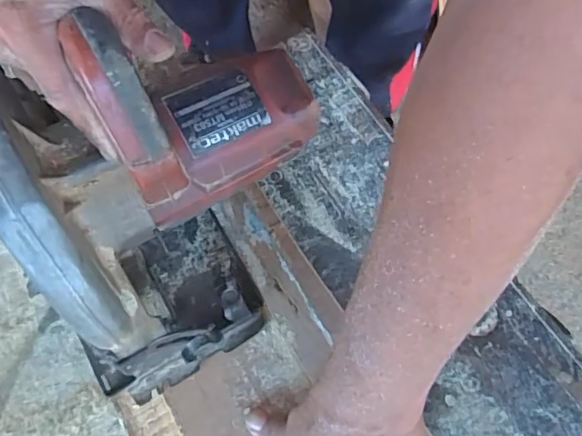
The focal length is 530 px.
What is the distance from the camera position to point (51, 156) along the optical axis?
0.343 metres

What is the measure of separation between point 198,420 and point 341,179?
237mm

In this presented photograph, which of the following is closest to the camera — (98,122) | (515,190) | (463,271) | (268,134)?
(515,190)

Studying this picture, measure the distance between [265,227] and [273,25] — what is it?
2.881 feet

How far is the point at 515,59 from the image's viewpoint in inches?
6.26

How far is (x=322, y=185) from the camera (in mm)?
491

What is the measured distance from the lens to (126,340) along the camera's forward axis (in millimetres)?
369

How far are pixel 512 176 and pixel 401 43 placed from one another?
594 millimetres

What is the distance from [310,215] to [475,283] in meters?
0.275

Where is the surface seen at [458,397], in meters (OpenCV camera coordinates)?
(0.134, 0.141, 0.412)

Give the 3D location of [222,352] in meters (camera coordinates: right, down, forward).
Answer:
(-0.049, 0.101, 0.408)

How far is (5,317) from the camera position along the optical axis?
951 mm

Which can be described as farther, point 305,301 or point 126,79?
point 305,301

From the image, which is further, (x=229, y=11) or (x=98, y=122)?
(x=229, y=11)

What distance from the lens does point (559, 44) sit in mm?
153

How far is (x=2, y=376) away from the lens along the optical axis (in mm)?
913

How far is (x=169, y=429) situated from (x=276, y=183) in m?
0.223

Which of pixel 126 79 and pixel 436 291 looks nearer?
pixel 436 291

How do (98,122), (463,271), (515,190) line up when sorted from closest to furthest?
(515,190) < (463,271) < (98,122)

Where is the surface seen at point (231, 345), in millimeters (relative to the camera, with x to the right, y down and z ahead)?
(-43, 97, 410)

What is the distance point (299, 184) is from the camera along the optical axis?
492 mm

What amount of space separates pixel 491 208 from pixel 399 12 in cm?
52.9

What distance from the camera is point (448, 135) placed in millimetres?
183
